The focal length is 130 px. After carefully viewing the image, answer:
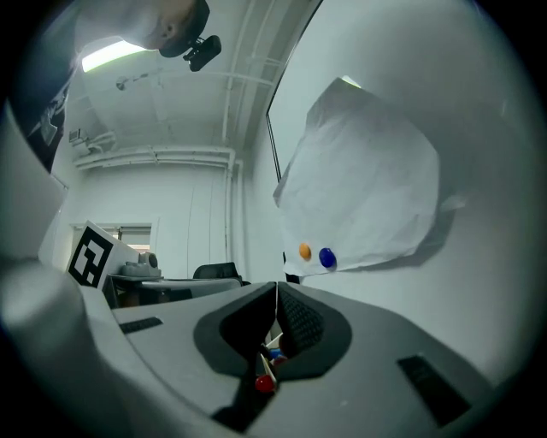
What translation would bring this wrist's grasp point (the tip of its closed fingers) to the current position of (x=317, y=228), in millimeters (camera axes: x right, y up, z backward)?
(72, 36, -88)

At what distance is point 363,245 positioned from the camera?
11.7cm

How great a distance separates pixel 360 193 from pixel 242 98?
2.27 meters

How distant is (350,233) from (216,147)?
2178 mm

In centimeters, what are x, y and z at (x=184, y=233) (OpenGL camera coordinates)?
(-128.8, -23.0, -159.3)

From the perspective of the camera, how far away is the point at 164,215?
1564 millimetres

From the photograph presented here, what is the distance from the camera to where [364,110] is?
0.09 m

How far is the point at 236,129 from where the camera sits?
1982mm

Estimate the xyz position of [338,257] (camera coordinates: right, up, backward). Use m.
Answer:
(0.082, -0.053, -0.157)

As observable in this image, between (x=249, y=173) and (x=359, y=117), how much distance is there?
7.852 feet

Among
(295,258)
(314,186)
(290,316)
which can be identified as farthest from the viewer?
(295,258)

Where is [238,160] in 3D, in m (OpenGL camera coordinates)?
(-0.607, 0.949, -1.994)

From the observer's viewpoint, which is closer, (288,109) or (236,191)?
(288,109)

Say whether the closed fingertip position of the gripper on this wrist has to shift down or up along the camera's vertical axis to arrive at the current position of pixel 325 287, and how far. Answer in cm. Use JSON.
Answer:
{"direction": "down", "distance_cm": 5.7}

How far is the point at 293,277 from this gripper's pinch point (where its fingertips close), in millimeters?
183

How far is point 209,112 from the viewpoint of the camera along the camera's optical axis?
1.75 meters

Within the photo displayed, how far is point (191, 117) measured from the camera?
172.7 centimetres

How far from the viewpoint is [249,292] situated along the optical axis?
8.6 centimetres

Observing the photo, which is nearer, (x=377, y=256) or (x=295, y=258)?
(x=377, y=256)

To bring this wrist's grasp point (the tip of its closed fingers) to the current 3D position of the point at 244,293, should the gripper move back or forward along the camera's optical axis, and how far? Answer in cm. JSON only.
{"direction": "back", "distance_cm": 2.3}

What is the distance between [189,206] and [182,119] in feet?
5.45

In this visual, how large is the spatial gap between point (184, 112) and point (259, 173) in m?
1.81

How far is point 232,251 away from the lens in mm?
1749

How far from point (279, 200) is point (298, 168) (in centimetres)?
11.0

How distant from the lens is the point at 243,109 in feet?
5.38

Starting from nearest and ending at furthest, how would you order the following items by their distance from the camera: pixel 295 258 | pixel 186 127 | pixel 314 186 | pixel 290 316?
pixel 290 316 → pixel 314 186 → pixel 295 258 → pixel 186 127

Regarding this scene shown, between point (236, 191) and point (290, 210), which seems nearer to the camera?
point (290, 210)
